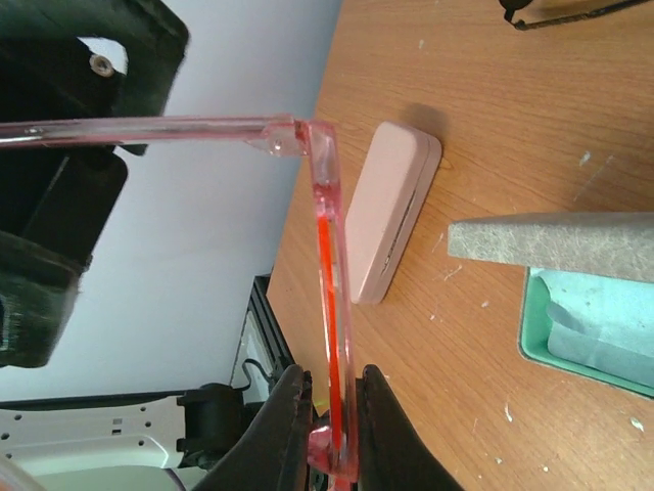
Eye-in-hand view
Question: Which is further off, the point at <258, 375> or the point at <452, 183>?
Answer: Checking the point at <258, 375> against the point at <452, 183>, the farther from the camera turns out to be the point at <258, 375>.

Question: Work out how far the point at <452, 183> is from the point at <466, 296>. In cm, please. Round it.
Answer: The distance from the point at <452, 183> to the point at <466, 296> is 9 cm.

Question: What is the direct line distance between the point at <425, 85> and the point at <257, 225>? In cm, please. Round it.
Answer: The vector from the point at <425, 85> to the point at <257, 225> has a length of 43 cm.

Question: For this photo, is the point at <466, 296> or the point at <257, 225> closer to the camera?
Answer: Out of the point at <466, 296> and the point at <257, 225>, closest to the camera is the point at <466, 296>.

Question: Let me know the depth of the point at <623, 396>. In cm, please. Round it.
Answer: Along the camera's viewing axis, the point at <623, 396> is 19 cm out.

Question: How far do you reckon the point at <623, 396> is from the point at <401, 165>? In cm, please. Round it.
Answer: From the point at <623, 396> to the point at <401, 165> it is 21 cm.

